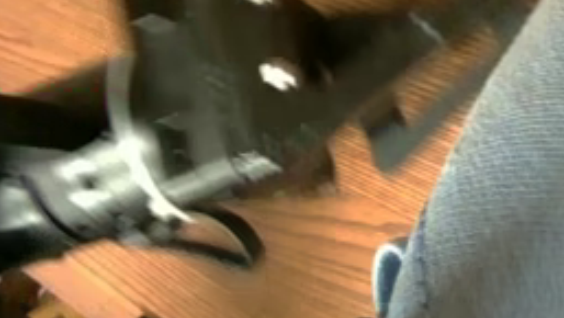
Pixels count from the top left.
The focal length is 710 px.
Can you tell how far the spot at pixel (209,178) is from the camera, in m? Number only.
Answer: 0.179
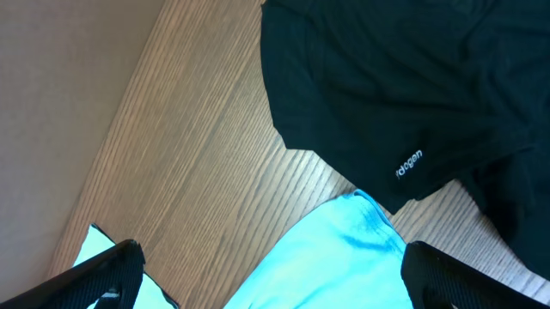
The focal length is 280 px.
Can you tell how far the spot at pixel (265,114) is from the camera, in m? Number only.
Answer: 0.353
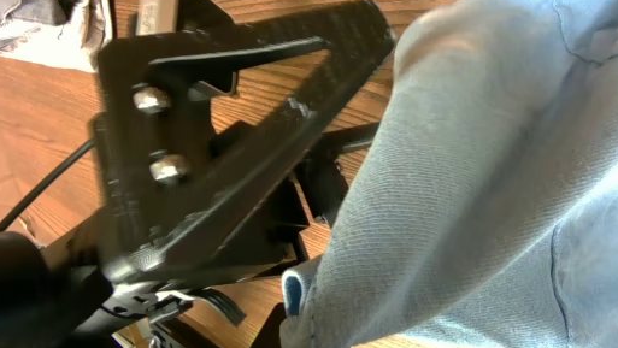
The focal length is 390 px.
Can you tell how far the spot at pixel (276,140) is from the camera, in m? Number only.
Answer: 0.098
